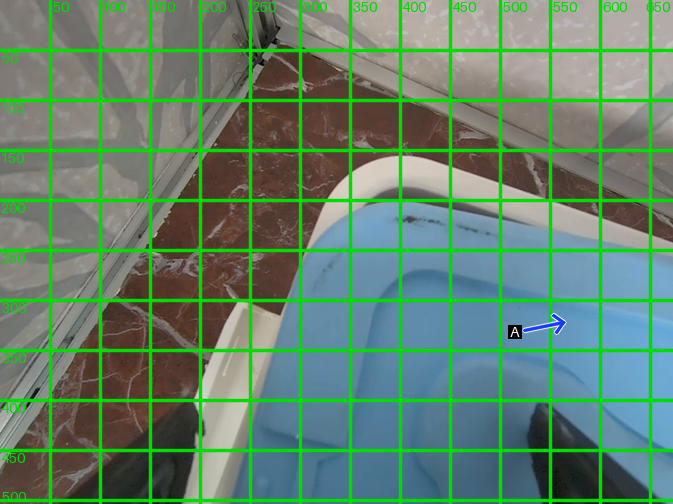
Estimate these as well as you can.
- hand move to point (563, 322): Right: 6.5 centimetres / up: 1.5 centimetres / forward: 2.2 centimetres
